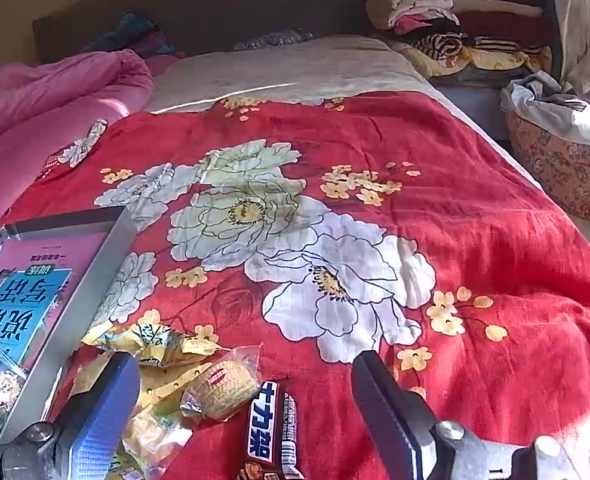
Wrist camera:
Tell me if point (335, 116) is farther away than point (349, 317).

yes

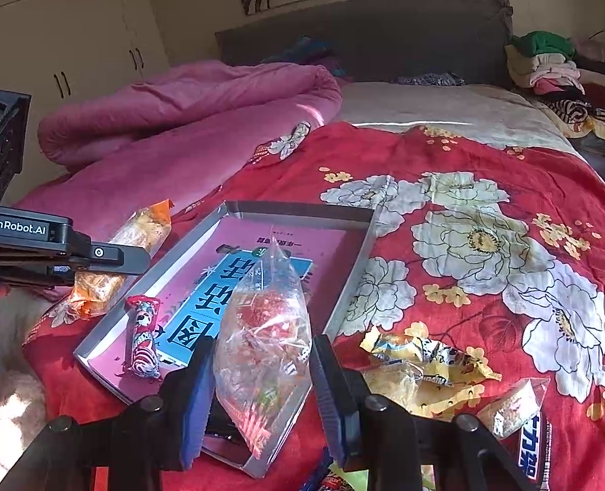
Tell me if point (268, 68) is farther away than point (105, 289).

yes

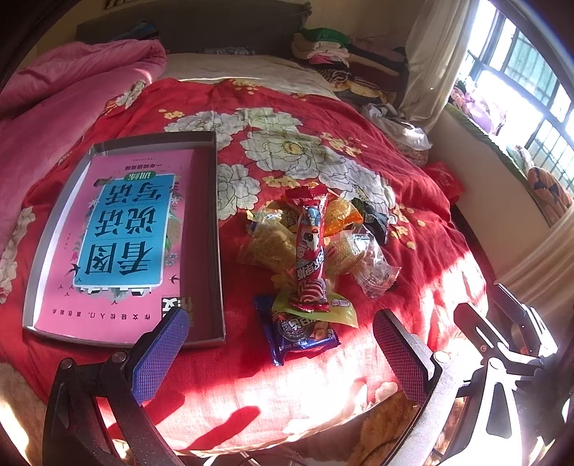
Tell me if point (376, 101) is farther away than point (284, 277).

yes

